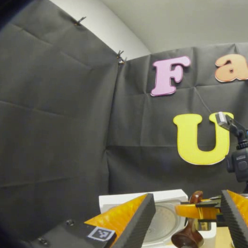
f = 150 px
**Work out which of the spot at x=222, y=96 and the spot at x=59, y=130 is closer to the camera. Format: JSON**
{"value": "spot at x=222, y=96"}

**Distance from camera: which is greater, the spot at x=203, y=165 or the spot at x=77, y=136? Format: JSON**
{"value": "spot at x=77, y=136"}

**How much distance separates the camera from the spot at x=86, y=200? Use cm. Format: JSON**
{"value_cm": 66.5}

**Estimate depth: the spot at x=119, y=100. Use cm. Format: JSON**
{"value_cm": 79.5}

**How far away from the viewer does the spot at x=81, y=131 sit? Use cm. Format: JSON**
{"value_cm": 73.5}

